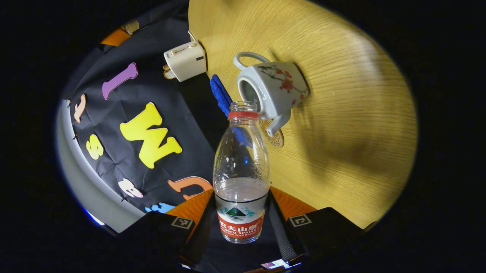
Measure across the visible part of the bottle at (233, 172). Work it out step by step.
True size ≈ 5.0 cm
Endpoints: (213, 172), (269, 172)
Size in the image = 269 - 213 = 56 px
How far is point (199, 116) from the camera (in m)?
0.569
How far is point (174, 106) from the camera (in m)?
0.523
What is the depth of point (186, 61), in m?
0.314
